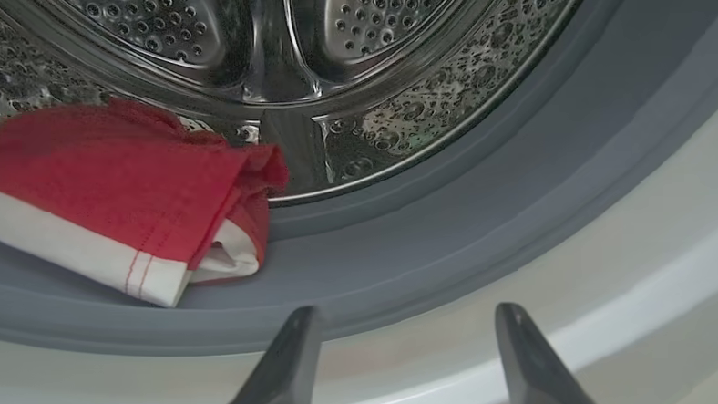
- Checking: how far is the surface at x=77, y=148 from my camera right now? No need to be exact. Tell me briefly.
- Roughly 183 mm from the viewpoint.
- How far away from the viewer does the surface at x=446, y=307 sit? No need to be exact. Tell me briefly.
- It's roughly 177 mm from the lens.
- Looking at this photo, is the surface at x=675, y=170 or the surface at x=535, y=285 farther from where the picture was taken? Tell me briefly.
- The surface at x=535, y=285 is further away.
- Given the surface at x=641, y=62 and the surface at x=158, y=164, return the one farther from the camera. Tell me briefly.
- The surface at x=158, y=164 is more distant.
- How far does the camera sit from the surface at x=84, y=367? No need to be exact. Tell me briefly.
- Around 176 mm.
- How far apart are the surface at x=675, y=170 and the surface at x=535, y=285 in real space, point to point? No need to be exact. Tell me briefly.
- Close to 62 mm.
